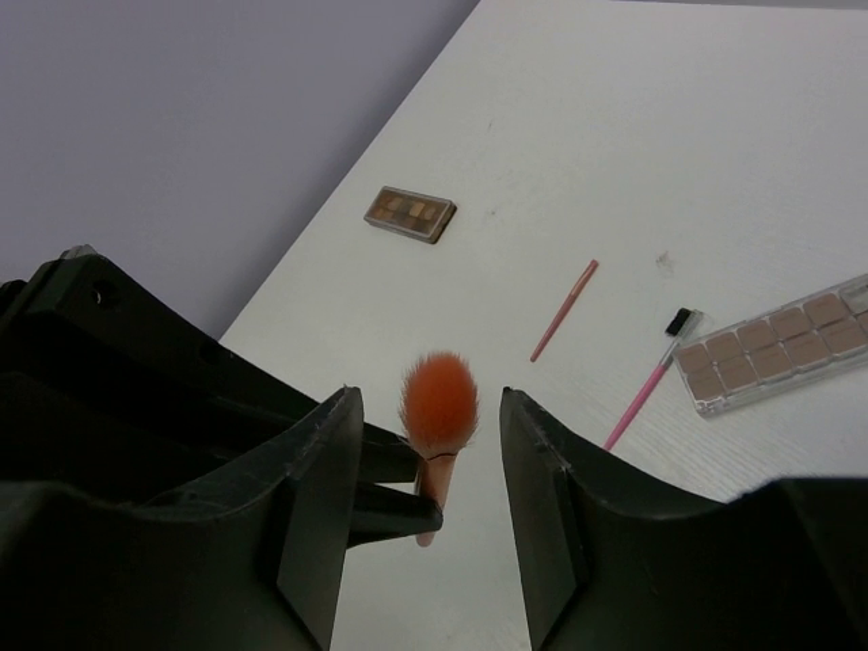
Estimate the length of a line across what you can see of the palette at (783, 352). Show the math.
Physical size ≈ 5.0 cm
Edges: (769, 313), (796, 385)
Apparent size = √((796 - 769)² + (385 - 313)²) = 77 px
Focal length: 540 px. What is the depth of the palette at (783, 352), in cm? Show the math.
Depth = focal length · physical size / apparent size = 540 · 5.0 / 77 = 35.1 cm
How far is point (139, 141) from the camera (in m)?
0.63
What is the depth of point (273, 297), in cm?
73.3
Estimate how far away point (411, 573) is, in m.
0.43
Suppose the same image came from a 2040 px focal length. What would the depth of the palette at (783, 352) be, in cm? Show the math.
Depth = focal length · physical size / apparent size = 2040 · 5.0 / 77 = 132.5 cm
